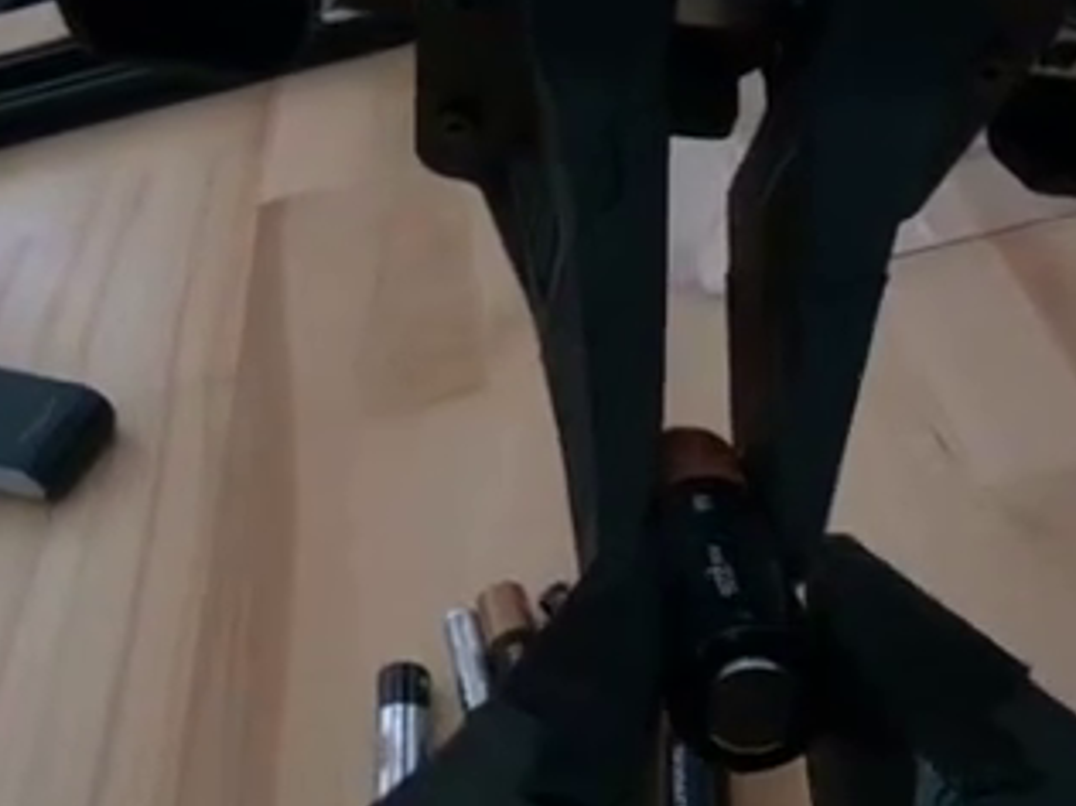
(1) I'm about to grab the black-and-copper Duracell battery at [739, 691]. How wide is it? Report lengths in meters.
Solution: About 0.010 meters.
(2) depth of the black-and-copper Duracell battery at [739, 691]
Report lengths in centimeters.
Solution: That's 8.7 centimeters.
